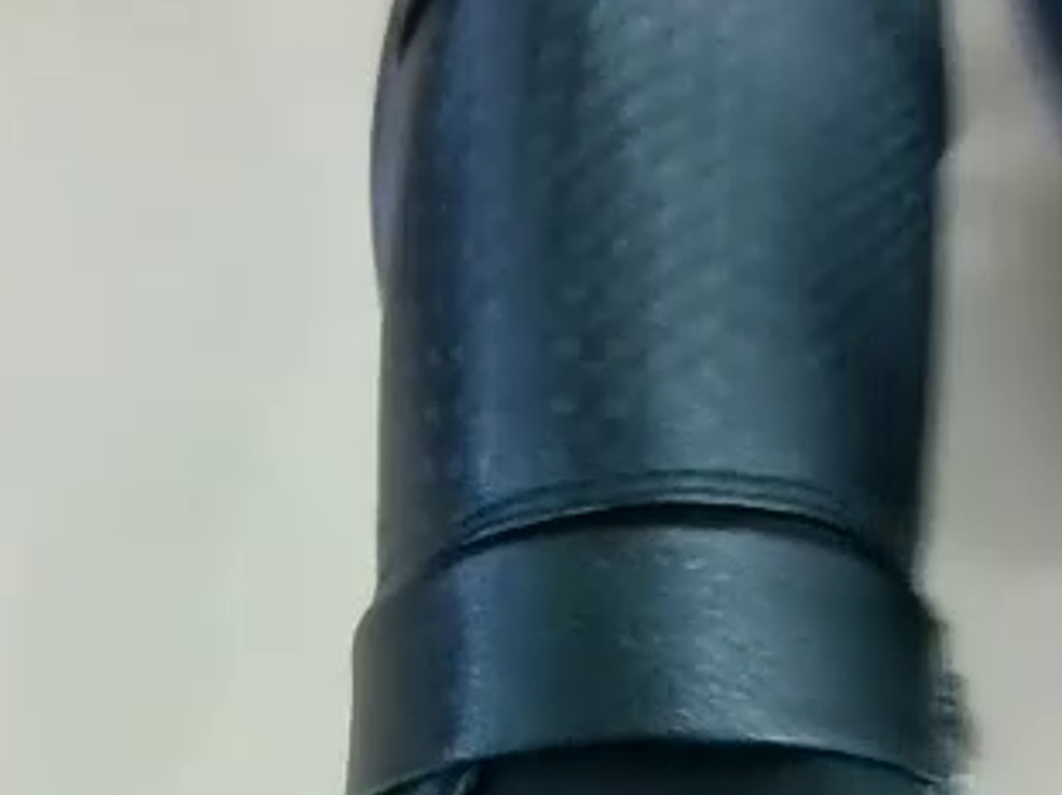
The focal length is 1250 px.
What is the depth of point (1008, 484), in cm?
30.9
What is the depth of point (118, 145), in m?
0.329
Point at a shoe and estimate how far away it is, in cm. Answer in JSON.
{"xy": [652, 697], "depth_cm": 11.0}
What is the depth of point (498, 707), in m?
0.114
